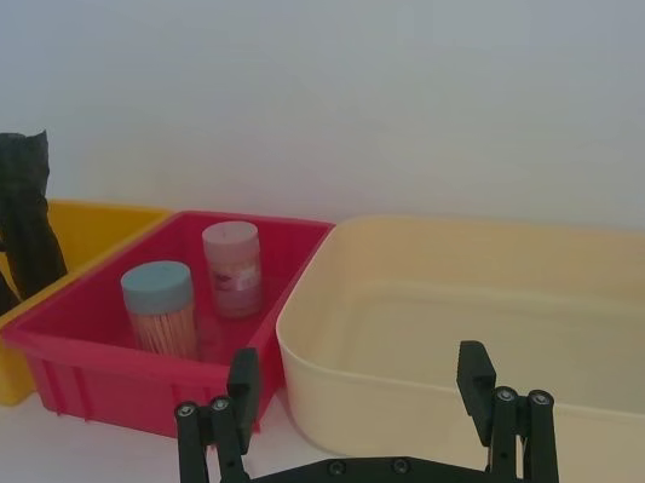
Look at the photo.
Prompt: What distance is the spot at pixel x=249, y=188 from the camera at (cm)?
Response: 58.0 cm

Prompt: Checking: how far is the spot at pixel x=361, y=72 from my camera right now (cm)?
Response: 48.1 cm

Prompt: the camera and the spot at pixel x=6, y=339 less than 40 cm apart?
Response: Yes

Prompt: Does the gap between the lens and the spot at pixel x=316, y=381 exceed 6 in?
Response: Yes

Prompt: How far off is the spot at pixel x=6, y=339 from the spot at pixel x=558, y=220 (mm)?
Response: 486 mm

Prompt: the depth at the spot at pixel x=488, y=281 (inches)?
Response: 19.1 in

